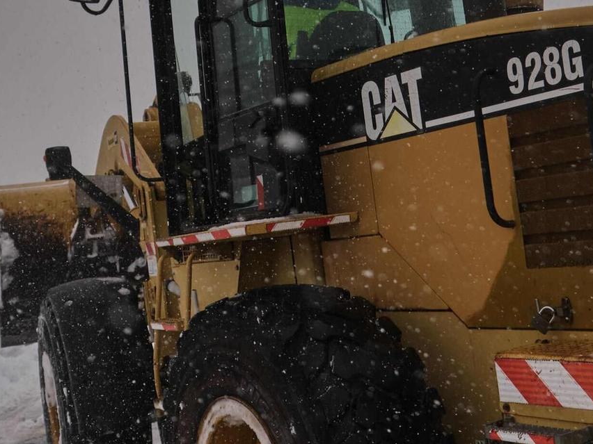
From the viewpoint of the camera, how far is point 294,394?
271 cm

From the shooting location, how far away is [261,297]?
9.95 ft

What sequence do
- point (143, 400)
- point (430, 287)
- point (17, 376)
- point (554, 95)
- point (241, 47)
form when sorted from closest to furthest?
point (554, 95)
point (430, 287)
point (241, 47)
point (143, 400)
point (17, 376)

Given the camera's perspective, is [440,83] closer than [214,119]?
Yes

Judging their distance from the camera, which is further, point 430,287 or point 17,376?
point 17,376

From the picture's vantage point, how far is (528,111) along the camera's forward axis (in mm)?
2581

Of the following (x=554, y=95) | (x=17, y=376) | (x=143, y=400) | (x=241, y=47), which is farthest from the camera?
(x=17, y=376)

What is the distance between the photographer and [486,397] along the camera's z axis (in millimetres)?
2866

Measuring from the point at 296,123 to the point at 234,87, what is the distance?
531mm

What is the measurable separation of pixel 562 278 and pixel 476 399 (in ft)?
1.93

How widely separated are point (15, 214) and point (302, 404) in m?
4.59

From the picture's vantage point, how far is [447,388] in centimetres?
300

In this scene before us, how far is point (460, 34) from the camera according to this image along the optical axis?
275 cm

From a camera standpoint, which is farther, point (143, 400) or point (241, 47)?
point (143, 400)

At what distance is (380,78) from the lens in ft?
9.98

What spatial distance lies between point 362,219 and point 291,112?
1.66ft

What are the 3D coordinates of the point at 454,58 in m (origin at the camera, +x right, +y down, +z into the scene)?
(0.53, -0.55, 2.77)

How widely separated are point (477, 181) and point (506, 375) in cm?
63

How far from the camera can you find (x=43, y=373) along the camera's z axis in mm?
5490

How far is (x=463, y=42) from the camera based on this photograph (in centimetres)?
275

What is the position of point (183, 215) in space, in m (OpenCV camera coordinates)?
(-0.57, -0.04, 4.37)

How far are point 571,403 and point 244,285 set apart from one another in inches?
68.5

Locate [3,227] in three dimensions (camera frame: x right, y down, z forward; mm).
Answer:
(-2233, 35, 6636)
